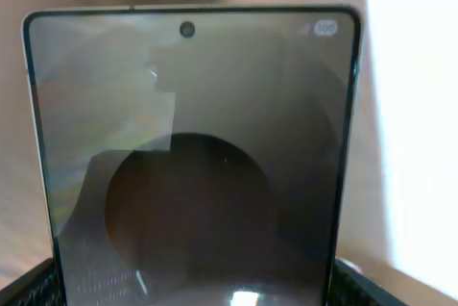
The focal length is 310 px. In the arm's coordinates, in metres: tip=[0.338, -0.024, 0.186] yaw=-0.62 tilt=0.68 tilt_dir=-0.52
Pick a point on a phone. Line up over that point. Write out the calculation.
Phone: pixel (193, 97)
Where the gripper would land: (196, 276)
Error right in the picture: about -0.001 m
Error up in the picture: about 0.055 m
Picture right, in the arm's axes = (cos(yaw), sin(yaw)) = (cos(-0.62), sin(-0.62)) = (0.814, -0.581)
Picture up, in the arm's axes = (-sin(yaw), cos(yaw)) = (0.581, 0.814)
Move = error right * picture right + error up * picture up = -0.001 * (0.814, -0.581) + 0.055 * (0.581, 0.814) = (0.031, 0.045) m
Goal = tip + move = (0.338, -0.024) + (0.031, 0.045) = (0.369, 0.021) m
Distance to move = sqrt(0.031^2 + 0.045^2) = 0.055 m
Lined up to begin with (within 0.02 m)? 0.055 >= 0.02, so no
